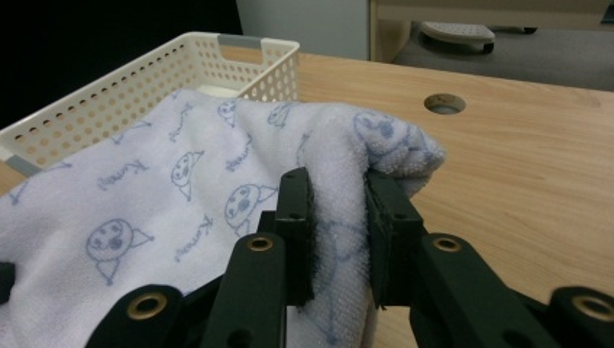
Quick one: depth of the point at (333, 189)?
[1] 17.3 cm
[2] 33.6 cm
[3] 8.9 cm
3
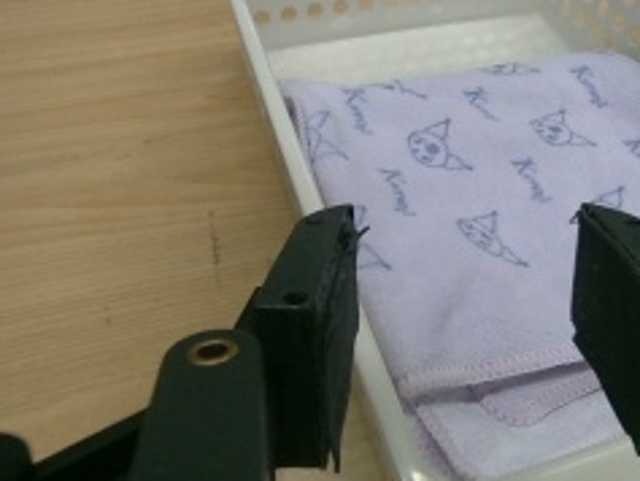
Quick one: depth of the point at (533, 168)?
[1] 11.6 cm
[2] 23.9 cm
2
